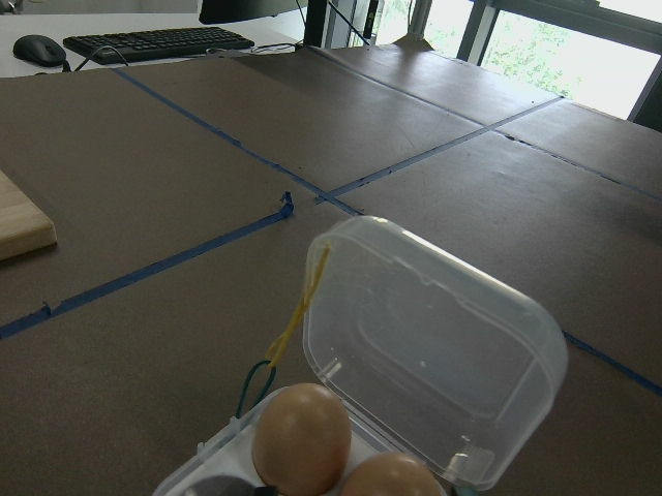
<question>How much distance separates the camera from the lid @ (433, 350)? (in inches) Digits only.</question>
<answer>8.2</answer>
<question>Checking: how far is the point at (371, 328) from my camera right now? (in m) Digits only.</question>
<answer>0.221</answer>
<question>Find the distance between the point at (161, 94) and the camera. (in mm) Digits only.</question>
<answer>623</answer>
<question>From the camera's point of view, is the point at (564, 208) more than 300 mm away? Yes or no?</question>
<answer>yes</answer>
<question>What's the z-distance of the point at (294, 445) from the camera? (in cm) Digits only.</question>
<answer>19.7</answer>
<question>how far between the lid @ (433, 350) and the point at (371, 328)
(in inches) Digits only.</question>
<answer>1.2</answer>
